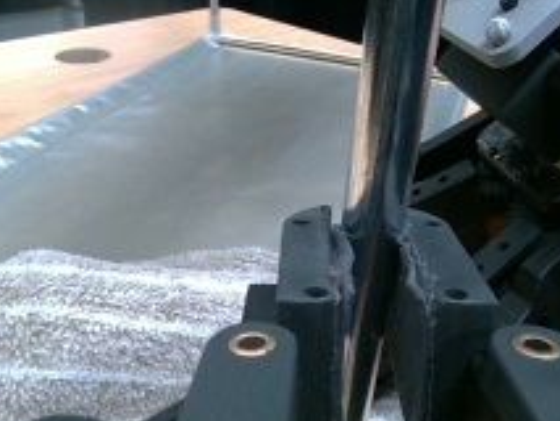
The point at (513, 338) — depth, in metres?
0.071

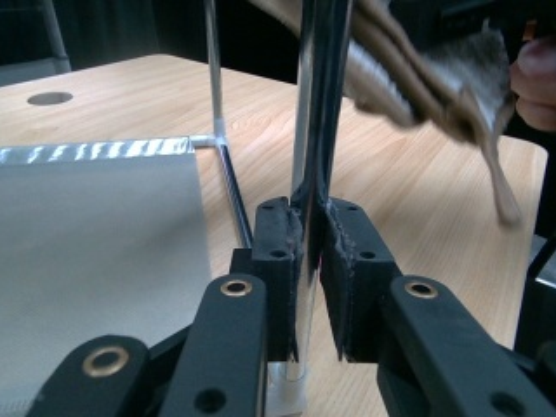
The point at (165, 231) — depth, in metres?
0.254

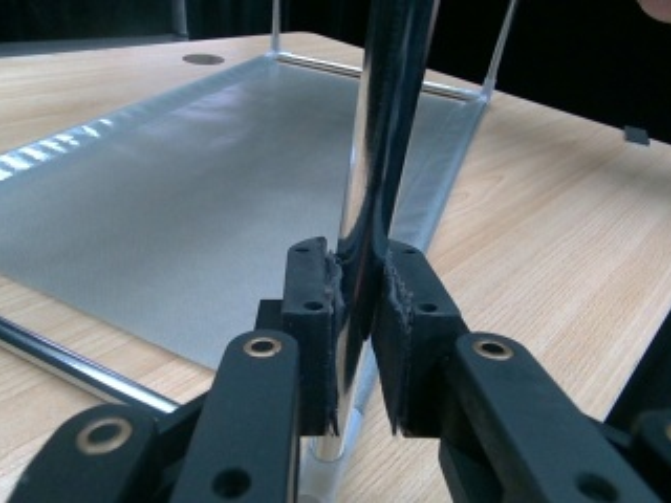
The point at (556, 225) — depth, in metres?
0.310

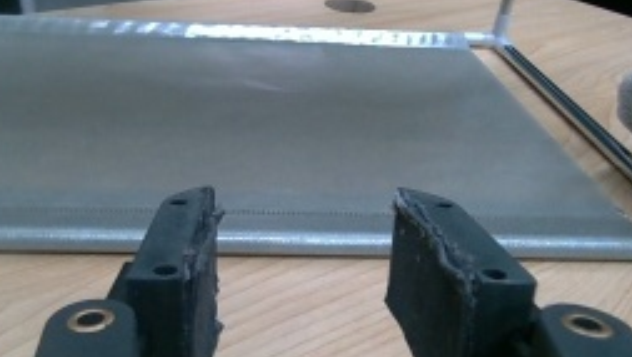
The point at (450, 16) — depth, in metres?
0.543

